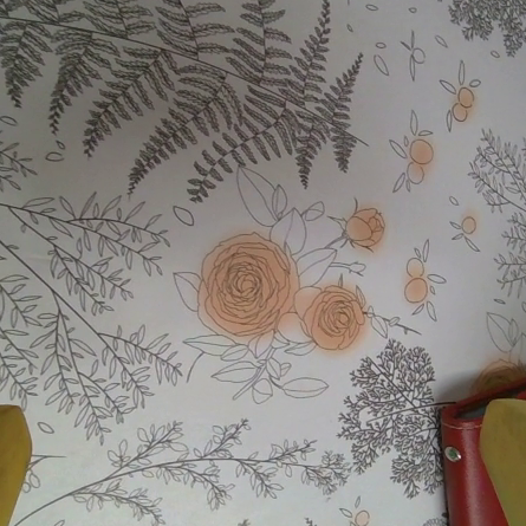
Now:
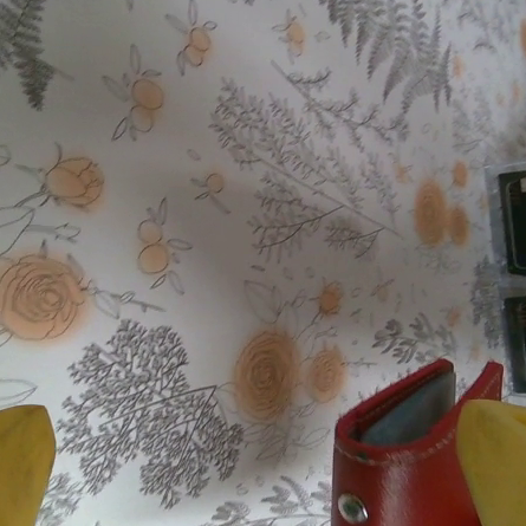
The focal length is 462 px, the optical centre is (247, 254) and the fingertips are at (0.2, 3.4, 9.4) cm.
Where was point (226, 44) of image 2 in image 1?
[487, 97]
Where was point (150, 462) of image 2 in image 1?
[399, 457]
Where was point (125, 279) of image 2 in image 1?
[394, 306]
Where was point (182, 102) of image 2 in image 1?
[447, 155]
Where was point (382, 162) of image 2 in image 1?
out of view
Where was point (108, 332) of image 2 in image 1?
[378, 348]
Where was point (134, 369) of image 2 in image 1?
[394, 380]
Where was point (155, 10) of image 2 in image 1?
[431, 77]
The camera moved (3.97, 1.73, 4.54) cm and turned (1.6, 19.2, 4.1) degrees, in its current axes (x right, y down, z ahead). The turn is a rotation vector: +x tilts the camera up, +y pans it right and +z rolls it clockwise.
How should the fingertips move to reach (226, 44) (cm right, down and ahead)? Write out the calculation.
In image 1: (487, 97)
Lens distortion: small
Without the rotation = (487, 97) rotated by (-1.6, -19.2, -4.1) degrees = (303, 116)
Shift in x = 303 - 226 = 77 px
Pixels from centre = 303 - 247 = 56 px
Depth = (focal length · move right - pixels from centre · move ahead) / shift = (462 · 3.97 - 56 · 4.54) / 77 = (1834.14 - 254.24) / 77 = 1579.9 / 77 = 20.5 cm
Right of the camera = (x - centre x) · depth / focal length = (226 - 247) · 20.5 / 462 = -0.9 cm
Down from the camera = (y - centre y) · depth / focal length = (44 - 254) · 20.5 / 462 = -9.3 cm
From the fingertips = (right, down, depth) - fingertips = (-0.9, -9.3, 20.5) - (0.2, 3.4, 9.4) = (-1.1, -12.7, 11.1) cm
If I closed now, would that point be between the fingertips? no
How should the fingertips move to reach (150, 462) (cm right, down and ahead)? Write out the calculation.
In image 1: (399, 457)
Lens distortion: small
Without the rotation = (399, 457) rotated by (-1.6, -19.2, -4.1) degrees = (254, 455)
Shift in x = 254 - 150 = 104 px
Pixels from centre = 254 - 247 = 7 px
Depth = (focal length · move right - pixels from centre · move ahead) / shift = (462 · 3.97 - 7 · 4.54) / 104 = (1834.14 - 31.78) / 104 = 1802.36 / 104 = 17.3 cm
Right of the camera = (x - centre x) · depth / focal length = (150 - 247) · 17.3 / 462 = -3.6 cm
Down from the camera = (y - centre y) · depth / focal length = (462 - 254) · 17.3 / 462 = 7.8 cm
From the fingertips = (right, down, depth) - fingertips = (-3.6, 7.8, 17.3) - (0.2, 3.4, 9.4) = (-3.8, 4.4, 7.9) cm
If I closed now, would that point be between the fingertips? no
